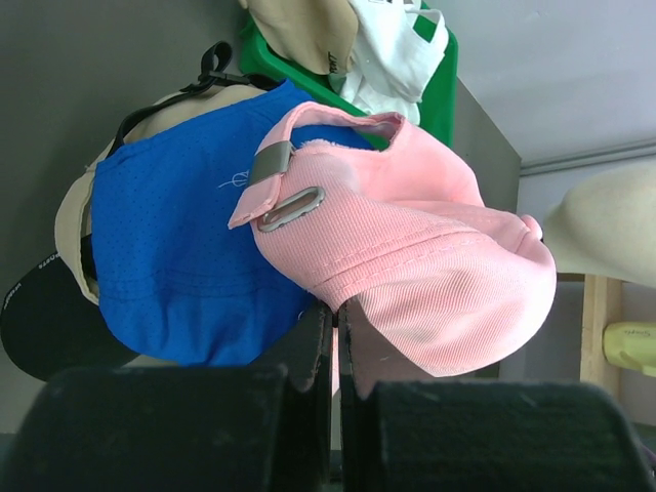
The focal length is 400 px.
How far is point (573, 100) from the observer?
31.18 inches

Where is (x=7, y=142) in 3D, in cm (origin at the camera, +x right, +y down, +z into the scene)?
(-25.2, -8.0, 30.6)

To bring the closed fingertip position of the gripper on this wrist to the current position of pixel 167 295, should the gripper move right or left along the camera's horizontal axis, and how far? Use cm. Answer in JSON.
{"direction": "left", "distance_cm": 8.3}

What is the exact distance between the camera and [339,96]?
47.1 centimetres

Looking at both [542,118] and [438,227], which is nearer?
[438,227]

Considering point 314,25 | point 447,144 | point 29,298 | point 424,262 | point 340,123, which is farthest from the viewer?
point 447,144

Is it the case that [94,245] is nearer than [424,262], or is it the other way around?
[424,262]

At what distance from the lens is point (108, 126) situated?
0.355 m

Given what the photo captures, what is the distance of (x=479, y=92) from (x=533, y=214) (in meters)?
0.335

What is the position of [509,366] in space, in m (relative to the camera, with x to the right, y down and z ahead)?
(0.388, 0.263, 0.873)

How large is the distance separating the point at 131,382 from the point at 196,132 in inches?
6.95

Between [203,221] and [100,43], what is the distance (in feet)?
0.899

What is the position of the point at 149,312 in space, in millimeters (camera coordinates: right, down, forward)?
(-92, 33, 199)

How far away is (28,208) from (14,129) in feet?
0.203

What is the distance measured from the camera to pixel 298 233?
125 millimetres

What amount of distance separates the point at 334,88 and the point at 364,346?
0.477m

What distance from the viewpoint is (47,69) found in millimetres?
326

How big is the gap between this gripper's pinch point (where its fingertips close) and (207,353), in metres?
0.099

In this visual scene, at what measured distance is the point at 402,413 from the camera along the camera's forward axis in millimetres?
32

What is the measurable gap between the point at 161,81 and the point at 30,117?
0.119 meters

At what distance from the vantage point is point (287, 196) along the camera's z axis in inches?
5.20

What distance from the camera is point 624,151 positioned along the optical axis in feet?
2.860

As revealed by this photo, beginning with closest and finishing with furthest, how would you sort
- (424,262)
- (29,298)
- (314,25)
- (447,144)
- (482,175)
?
(424,262), (29,298), (314,25), (447,144), (482,175)

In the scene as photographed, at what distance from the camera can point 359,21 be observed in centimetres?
41.0

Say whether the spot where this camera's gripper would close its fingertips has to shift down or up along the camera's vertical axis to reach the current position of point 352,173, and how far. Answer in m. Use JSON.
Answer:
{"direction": "up", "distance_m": 0.044}

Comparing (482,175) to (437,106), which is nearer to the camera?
(437,106)

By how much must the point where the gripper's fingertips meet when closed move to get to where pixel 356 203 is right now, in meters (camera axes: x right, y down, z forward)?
(0.006, -0.033, -0.024)
